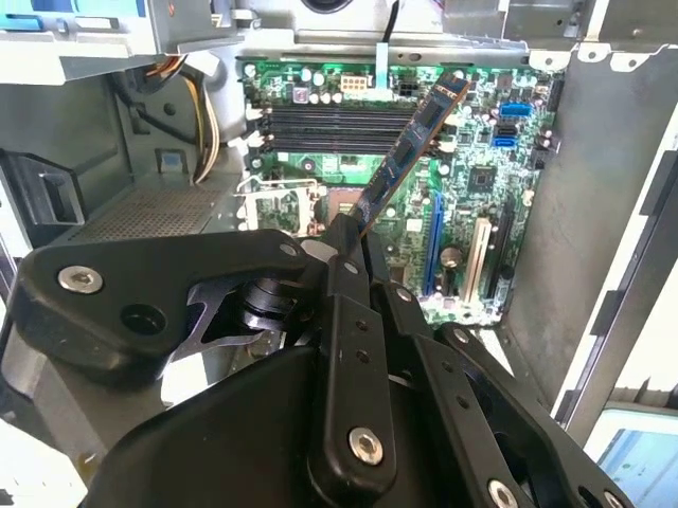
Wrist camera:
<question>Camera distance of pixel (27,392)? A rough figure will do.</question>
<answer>It's 69 mm away.</answer>
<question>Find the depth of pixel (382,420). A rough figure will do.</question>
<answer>69 mm.</answer>
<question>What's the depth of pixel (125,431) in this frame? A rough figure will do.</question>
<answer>About 61 mm.</answer>
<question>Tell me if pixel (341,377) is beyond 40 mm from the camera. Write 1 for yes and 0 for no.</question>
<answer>1</answer>
